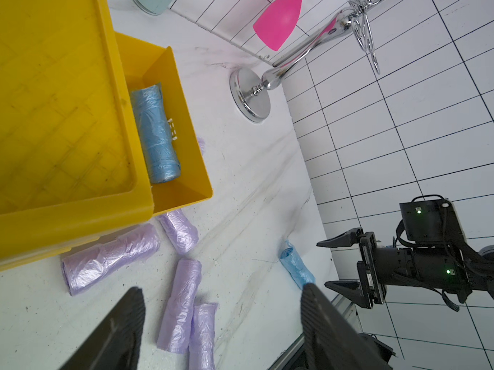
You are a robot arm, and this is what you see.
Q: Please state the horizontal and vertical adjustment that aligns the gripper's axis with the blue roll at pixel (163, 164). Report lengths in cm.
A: 6 left, 4 down
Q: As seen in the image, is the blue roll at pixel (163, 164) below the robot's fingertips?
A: no
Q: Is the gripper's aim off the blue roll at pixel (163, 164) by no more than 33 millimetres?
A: no
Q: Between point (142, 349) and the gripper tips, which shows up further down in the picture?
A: point (142, 349)
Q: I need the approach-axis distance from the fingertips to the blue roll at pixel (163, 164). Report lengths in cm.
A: 18
